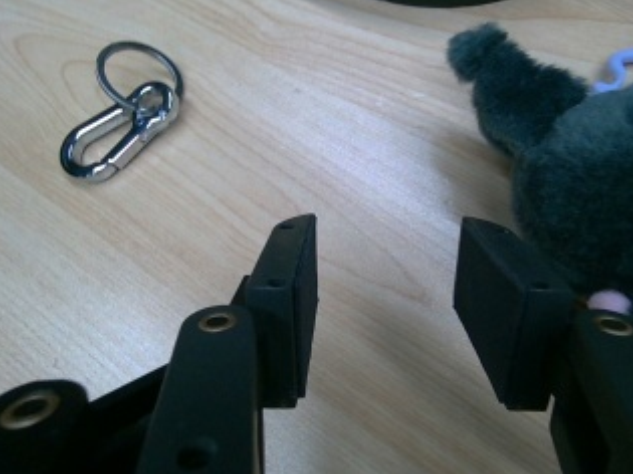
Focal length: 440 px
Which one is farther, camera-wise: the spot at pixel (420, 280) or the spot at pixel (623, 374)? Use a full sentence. Of the spot at pixel (420, 280) and the spot at pixel (623, 374), the camera is farther from the spot at pixel (420, 280).
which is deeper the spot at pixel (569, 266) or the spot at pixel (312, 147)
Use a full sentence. In this photo, of the spot at pixel (569, 266) and the spot at pixel (312, 147), the more distant one is the spot at pixel (312, 147).
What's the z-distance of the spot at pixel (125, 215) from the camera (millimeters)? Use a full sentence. The camera sees the spot at pixel (125, 215) at a depth of 158 millimetres.
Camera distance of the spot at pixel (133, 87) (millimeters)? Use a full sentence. As far as I can tell, the spot at pixel (133, 87) is 178 millimetres from the camera.
